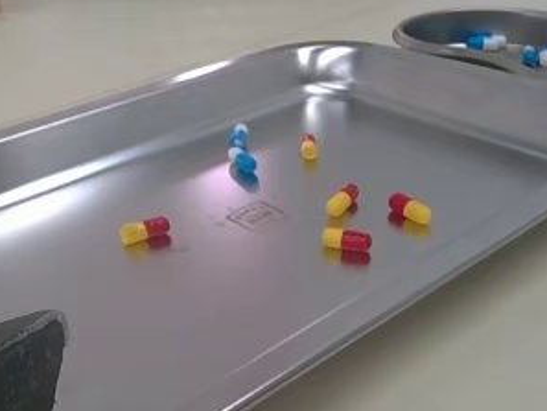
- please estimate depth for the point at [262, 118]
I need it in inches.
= 15.0
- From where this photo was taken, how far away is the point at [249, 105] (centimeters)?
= 39.3
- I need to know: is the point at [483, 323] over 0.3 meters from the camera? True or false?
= False.
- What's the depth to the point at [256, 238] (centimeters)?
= 27.5
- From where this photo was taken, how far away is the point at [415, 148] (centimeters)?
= 34.2
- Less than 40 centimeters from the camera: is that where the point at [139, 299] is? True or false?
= True.
